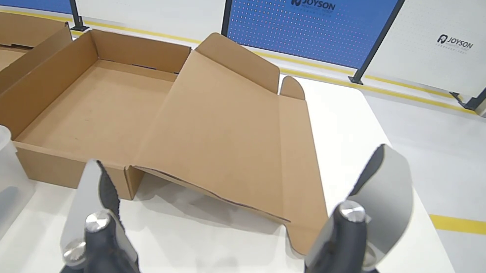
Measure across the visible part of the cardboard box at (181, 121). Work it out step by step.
Actual span ≈ 48.1 cm
Endpoints: (22, 77), (316, 159)
Apparent span = √((316 − 22)² + (159 − 77)²) = 305 px
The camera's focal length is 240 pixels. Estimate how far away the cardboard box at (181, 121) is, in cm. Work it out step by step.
Distance = focal length × actual span / apparent span = 240 × 48.1 / 305 = 37.8 cm
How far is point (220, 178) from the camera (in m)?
0.303
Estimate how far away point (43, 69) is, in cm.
36.9
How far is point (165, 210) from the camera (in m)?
0.300
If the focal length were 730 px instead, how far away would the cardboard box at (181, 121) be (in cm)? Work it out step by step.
Distance = focal length × actual span / apparent span = 730 × 48.1 / 305 = 115.1 cm
